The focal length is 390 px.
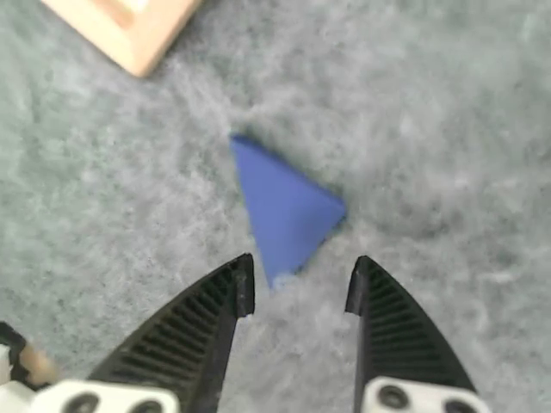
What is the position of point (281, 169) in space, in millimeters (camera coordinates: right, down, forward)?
(-1, -13, 133)

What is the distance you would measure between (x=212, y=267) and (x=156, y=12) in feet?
0.310

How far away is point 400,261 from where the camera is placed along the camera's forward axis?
0.152 m

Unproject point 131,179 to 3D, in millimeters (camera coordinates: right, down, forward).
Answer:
(-56, -10, 143)

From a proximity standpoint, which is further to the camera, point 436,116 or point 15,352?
point 15,352

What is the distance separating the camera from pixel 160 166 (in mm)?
139

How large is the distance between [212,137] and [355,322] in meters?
0.099

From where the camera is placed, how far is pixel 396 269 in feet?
0.503

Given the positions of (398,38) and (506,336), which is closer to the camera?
(398,38)

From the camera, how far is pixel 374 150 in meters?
0.131

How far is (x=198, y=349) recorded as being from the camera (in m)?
0.087

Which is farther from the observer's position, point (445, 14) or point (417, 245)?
point (417, 245)

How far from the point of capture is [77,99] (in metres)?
0.130

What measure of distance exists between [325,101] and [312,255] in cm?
6.1

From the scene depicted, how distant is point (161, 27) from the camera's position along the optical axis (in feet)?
0.357

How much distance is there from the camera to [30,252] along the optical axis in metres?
0.162

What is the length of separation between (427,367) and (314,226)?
6.8cm

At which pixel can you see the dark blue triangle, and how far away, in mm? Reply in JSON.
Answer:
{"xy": [283, 212], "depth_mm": 141}
